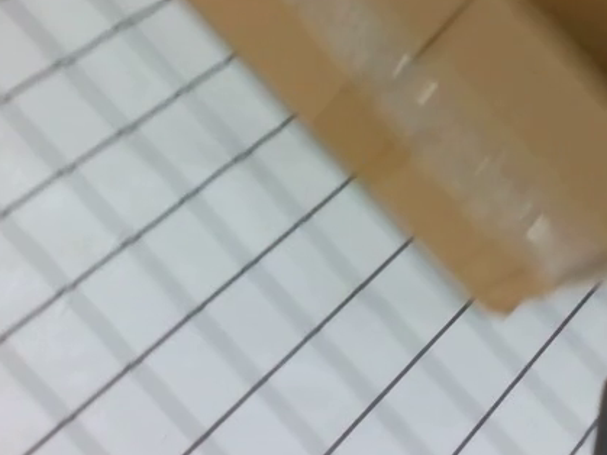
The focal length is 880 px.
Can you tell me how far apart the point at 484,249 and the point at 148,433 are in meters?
0.187

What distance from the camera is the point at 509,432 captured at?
472 mm

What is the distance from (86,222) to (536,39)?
0.746 ft

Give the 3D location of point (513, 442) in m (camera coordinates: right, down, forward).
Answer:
(0.112, 0.114, 0.472)

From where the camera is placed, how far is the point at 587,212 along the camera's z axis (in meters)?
0.367

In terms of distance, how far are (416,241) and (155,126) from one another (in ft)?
0.509

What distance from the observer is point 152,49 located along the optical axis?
0.467 metres

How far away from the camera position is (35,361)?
0.401m

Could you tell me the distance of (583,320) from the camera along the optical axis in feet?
1.681

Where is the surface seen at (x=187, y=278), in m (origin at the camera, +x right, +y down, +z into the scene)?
(-0.057, 0.025, 0.434)

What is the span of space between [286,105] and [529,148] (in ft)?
0.527

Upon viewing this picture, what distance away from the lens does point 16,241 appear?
41.4 cm

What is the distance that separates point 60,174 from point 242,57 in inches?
4.71

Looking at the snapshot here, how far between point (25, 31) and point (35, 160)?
0.230 feet

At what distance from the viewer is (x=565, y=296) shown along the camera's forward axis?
512 mm

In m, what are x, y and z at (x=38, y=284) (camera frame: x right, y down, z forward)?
(-0.123, 0.026, 0.412)

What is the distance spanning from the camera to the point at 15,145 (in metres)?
0.428

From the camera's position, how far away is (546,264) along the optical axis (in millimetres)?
414
